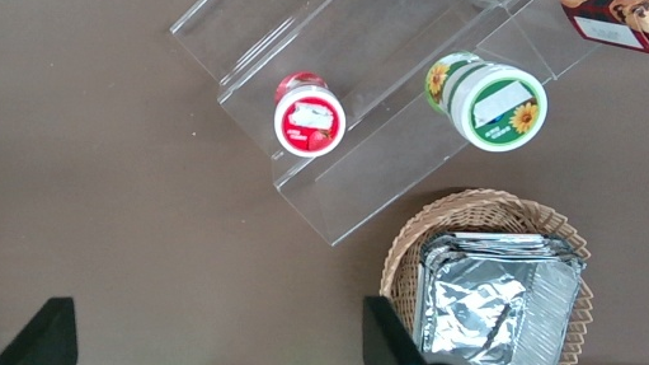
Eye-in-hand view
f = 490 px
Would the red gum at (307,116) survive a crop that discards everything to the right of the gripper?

No.

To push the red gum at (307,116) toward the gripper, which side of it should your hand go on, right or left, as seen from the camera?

Right.

